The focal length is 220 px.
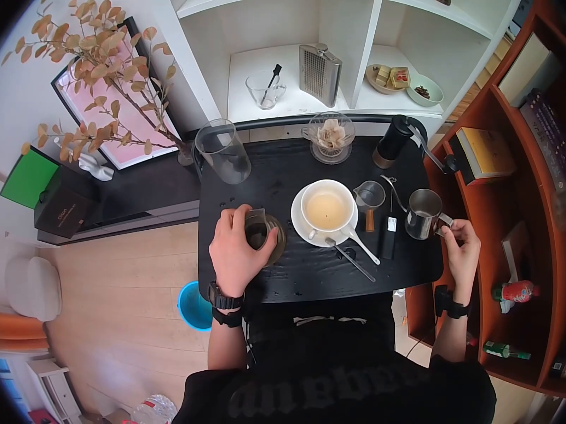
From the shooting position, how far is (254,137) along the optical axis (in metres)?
0.925

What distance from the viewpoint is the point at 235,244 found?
1.101 feet

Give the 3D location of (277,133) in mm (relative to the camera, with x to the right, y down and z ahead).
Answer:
(-27, -346, 923)

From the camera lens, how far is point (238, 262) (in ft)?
1.089

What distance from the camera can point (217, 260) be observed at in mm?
345

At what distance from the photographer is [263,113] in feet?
1.795

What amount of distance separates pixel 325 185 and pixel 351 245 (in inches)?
5.78

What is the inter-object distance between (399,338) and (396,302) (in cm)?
22.7

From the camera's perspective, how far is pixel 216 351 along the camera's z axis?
0.338m

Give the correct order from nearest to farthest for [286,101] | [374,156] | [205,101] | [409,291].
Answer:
1. [205,101]
2. [374,156]
3. [286,101]
4. [409,291]

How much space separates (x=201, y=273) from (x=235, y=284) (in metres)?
0.178

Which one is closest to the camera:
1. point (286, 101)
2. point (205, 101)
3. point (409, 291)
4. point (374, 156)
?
point (205, 101)

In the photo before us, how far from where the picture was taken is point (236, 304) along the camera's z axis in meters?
0.331

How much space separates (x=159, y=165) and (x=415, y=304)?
5.137 ft

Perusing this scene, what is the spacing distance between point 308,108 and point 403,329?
1211 millimetres

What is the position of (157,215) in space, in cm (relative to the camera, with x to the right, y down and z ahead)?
(-71.0, 1.6, 108.4)

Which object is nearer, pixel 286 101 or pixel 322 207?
pixel 322 207

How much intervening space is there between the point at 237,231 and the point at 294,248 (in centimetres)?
16.6

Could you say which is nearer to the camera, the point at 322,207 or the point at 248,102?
the point at 322,207

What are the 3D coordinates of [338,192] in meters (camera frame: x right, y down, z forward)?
(0.108, -0.039, 0.414)

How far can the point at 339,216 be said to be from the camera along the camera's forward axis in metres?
0.450

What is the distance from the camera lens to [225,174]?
1.734 feet
